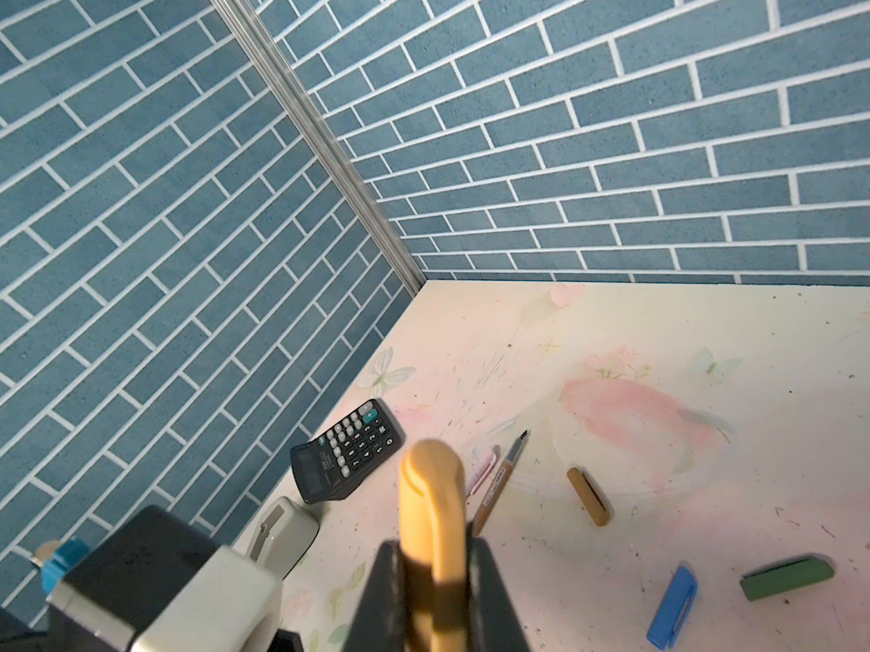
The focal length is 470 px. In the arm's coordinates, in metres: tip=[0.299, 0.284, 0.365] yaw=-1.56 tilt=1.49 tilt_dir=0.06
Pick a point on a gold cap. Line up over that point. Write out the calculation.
Gold cap: pixel (433, 509)
Going straight down, the gripper lands: below the image
Gap right in the image: about 0.011 m
Gap up in the image: about -0.002 m
Image right, in the arm's axes = (cos(yaw), sin(yaw)) = (cos(-1.56), sin(-1.56)) = (0.011, -1.000)
Image up, in the arm's axes = (-sin(yaw), cos(yaw)) = (1.000, 0.011)
Move = gap right * image right + gap up * image up = 0.011 * (0.011, -1.000) + (-0.002) * (1.000, 0.011) = (-0.002, -0.011) m
Goal = tip + move = (0.299, 0.284) + (-0.002, -0.011) = (0.297, 0.273) m
Length of the move = sqrt((-0.002)^2 + (-0.011)^2) = 0.011 m
Lined up before moving (within 0.02 m)? 0.011 < 0.02, so yes
